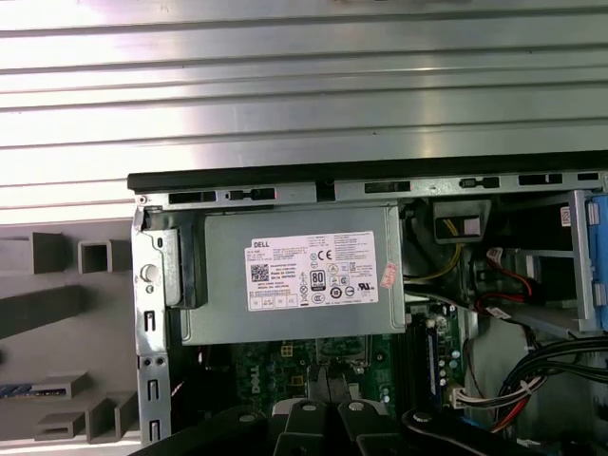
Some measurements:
The object referred to as the grey power supply box near (296, 273) is roughly 12 cm long.
The grey power supply box near (296, 273) appears at a camera distance of 22 cm.
The estimated width of the grey power supply box near (296, 273) is 8 cm.
